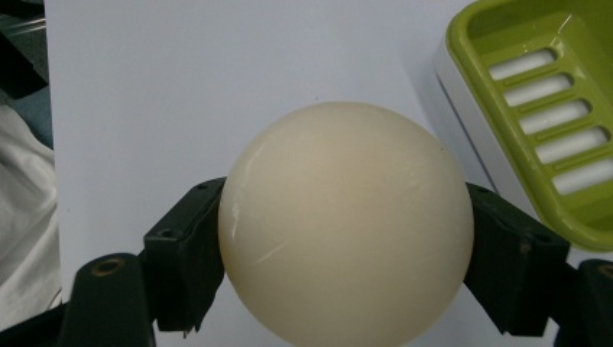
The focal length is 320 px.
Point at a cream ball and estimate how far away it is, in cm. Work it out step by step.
Position in the image: (346, 210)
Endpoints: (219, 224), (472, 224)
Size in pixels = 472 − 219 = 253 px
Physical size ≈ 6.3 cm
Distance from the camera = focal length × physical size ÷ size in pixels = 320 × 6.3 ÷ 253 = 8.0 cm
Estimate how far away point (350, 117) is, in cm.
7.7
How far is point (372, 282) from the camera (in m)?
0.073
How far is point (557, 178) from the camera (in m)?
0.159
